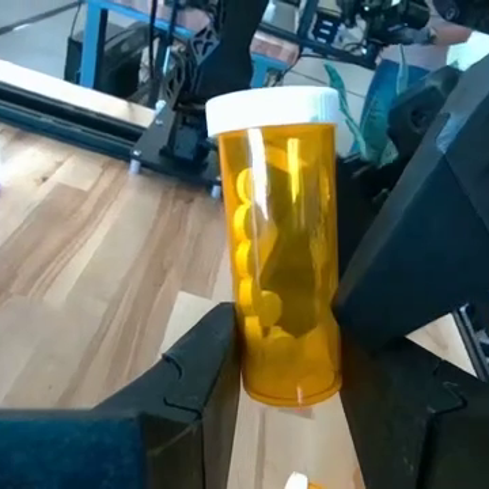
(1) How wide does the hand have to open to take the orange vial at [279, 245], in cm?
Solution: It measures about 2.2 cm.
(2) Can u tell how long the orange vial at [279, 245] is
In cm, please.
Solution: I'd put the orange vial at [279, 245] at 6.4 cm.
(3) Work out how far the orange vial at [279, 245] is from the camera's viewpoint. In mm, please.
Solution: Looks like 89 mm.
